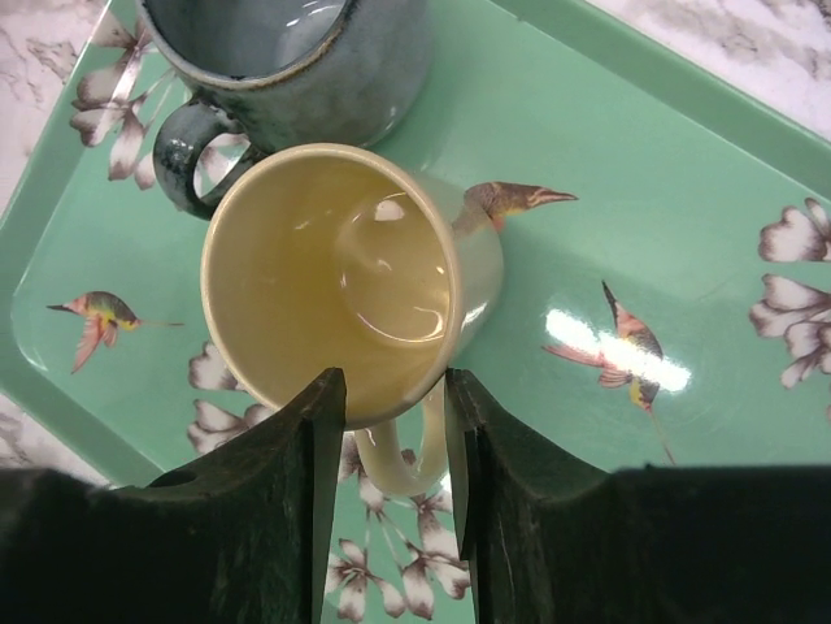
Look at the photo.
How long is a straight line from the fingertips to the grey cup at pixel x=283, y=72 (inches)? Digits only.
3.9

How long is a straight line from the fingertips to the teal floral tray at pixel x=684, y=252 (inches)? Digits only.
5.7

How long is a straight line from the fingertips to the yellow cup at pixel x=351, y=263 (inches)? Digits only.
2.3

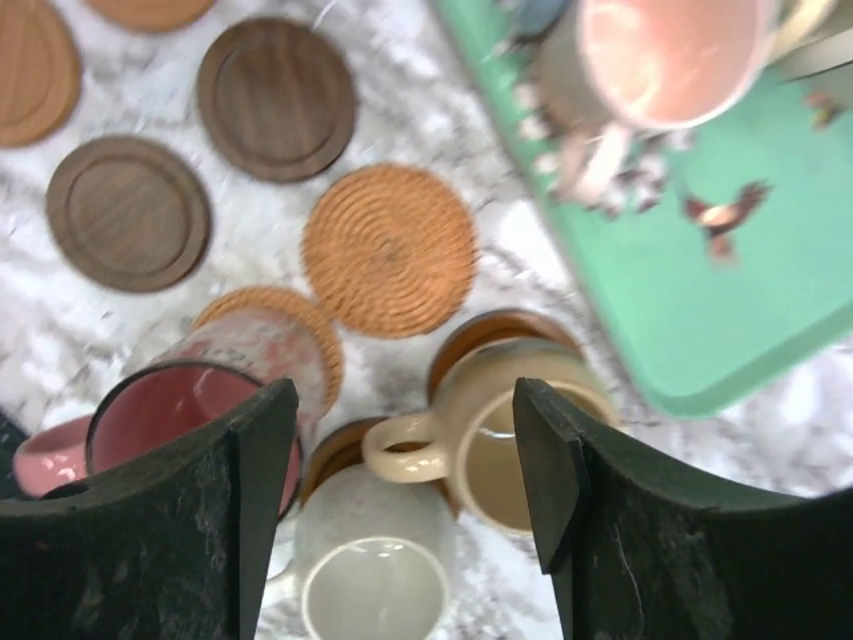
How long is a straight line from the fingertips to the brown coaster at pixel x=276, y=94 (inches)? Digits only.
8.8

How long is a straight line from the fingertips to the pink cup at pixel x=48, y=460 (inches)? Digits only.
6.9

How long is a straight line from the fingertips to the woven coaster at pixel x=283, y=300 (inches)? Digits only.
7.7

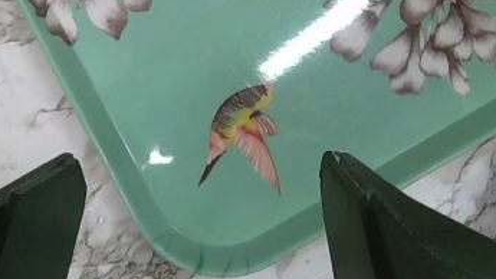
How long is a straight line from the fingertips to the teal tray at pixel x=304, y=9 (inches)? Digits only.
6.0

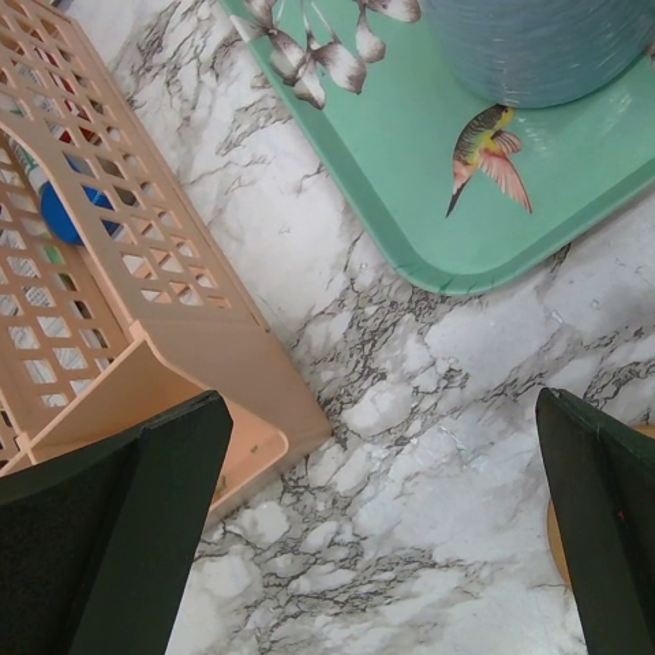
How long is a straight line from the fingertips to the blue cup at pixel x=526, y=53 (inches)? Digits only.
5.5

